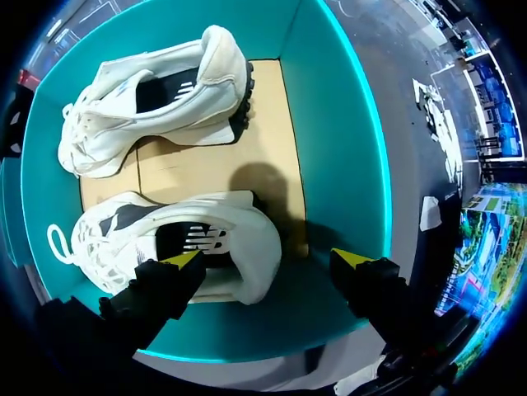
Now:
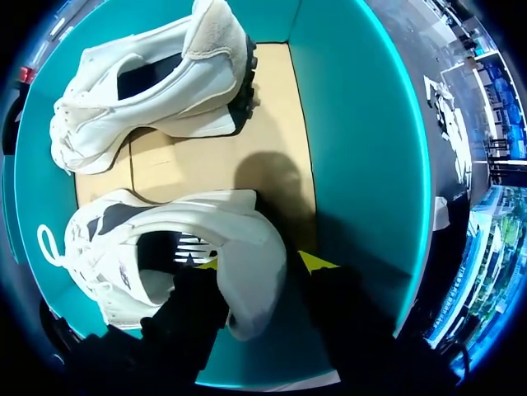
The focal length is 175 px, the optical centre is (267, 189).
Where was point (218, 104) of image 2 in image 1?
[221, 118]
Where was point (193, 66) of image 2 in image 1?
[205, 89]
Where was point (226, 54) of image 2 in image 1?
[231, 80]
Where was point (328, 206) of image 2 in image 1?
[315, 206]
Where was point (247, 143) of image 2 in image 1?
[244, 151]
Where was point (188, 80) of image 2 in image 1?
[201, 100]
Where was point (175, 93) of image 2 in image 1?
[189, 110]
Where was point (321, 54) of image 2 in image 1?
[308, 75]
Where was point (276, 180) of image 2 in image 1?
[269, 182]
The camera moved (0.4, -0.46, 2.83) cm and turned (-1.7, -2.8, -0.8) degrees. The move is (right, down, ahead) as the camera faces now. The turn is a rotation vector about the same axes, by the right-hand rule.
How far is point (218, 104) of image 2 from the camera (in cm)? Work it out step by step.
Same point in image 1: (221, 118)
Lens distortion: too large to triangulate
Estimated depth ≈ 12.1 cm
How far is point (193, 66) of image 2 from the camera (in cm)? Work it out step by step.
Same point in image 1: (205, 89)
Lens distortion: too large to triangulate
Estimated depth ≈ 7.1 cm
